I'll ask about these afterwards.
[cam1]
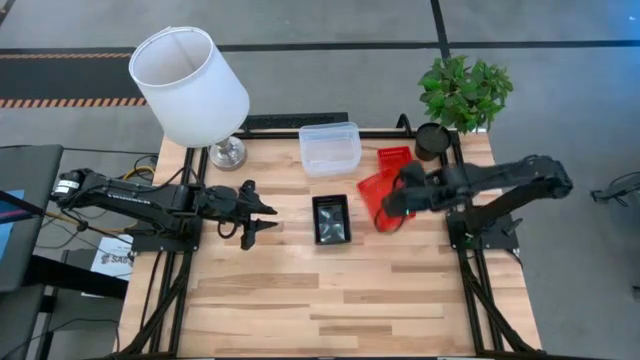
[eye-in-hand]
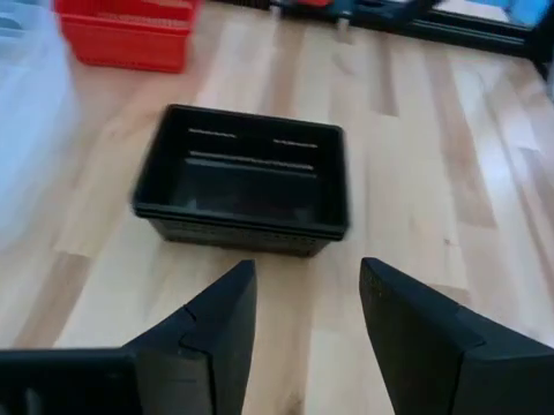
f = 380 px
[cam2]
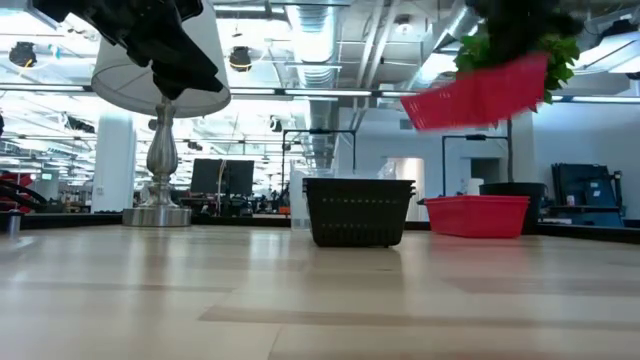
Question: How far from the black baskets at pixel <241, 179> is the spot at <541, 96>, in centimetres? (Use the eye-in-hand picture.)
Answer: approx. 47.2 centimeters

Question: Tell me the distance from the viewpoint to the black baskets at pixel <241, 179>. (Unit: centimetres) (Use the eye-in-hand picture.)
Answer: approx. 36.1 centimeters

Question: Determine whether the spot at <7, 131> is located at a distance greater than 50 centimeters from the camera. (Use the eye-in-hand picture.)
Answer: nope

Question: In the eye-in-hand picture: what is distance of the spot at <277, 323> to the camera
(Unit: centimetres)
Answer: approx. 28.4 centimeters

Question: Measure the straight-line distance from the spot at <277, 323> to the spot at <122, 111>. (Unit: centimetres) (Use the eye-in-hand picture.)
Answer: approx. 28.9 centimeters

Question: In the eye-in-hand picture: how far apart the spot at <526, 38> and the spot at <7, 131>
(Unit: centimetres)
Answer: approx. 72.1 centimeters

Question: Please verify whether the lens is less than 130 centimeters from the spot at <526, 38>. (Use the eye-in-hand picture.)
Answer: yep

